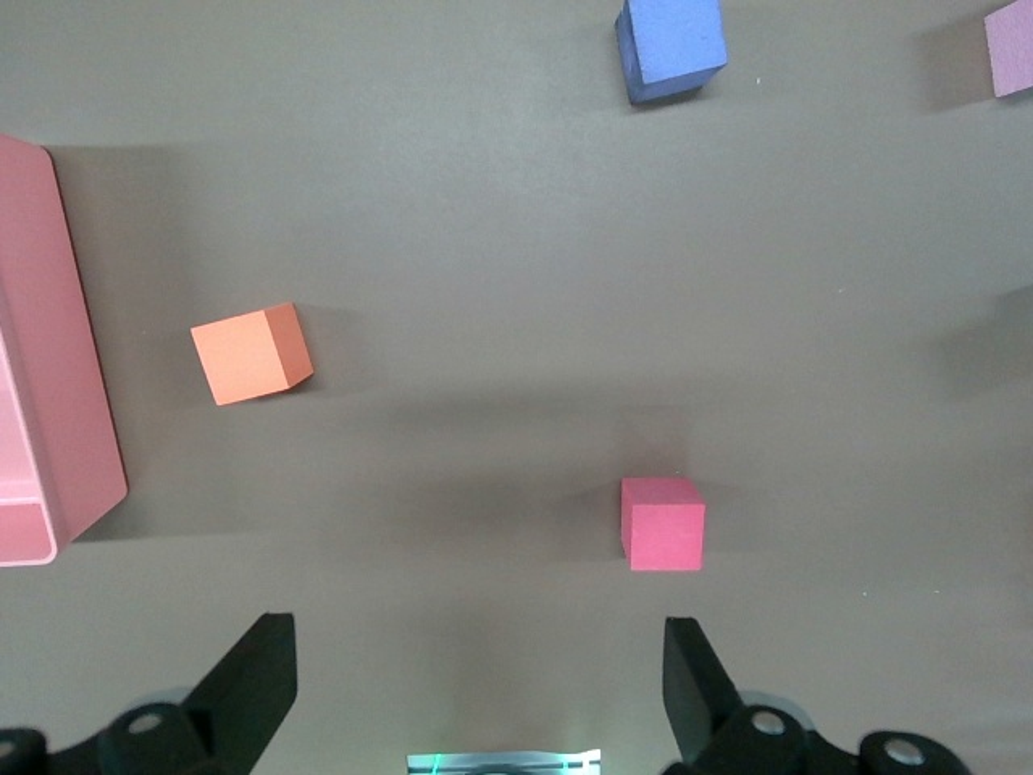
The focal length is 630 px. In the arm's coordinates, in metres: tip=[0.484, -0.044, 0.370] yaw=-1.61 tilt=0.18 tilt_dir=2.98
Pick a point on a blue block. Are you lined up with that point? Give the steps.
Blue block: at (669, 39)
Going straight down, the gripper lands at: (518, 350)
Error right in the picture ≈ 0.106 m
Error up in the picture ≈ 0.222 m
Picture right, in the arm's axes = (cos(yaw), sin(yaw)) = (cos(-1.61), sin(-1.61)) = (-0.039, -0.999)
Picture up, in the arm's axes = (-sin(yaw), cos(yaw)) = (0.999, -0.039)
Move = error right * picture right + error up * picture up = 0.106 * (-0.039, -0.999) + 0.222 * (0.999, -0.039) = (0.218, -0.115) m
New position = tip + move = (0.484, -0.044) + (0.218, -0.115) = (0.702, -0.159) m
Distance to move = sqrt(0.218^2 + (-0.115)^2) = 0.246 m
Lined up (within 0.02 m)? 0.246 >= 0.02, so no
